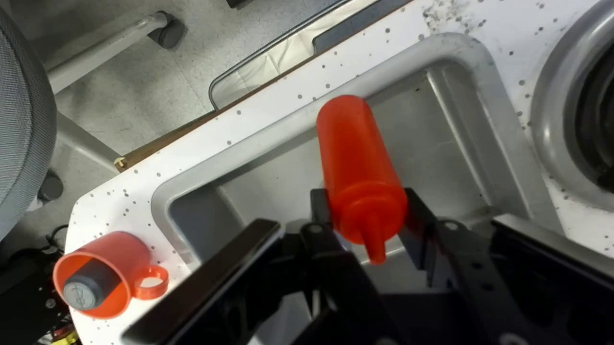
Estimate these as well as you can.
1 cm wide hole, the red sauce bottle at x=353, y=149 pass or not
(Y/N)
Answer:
N
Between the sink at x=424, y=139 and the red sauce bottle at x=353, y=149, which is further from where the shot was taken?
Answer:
the sink
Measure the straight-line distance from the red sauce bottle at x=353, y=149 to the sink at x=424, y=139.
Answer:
14.3 cm
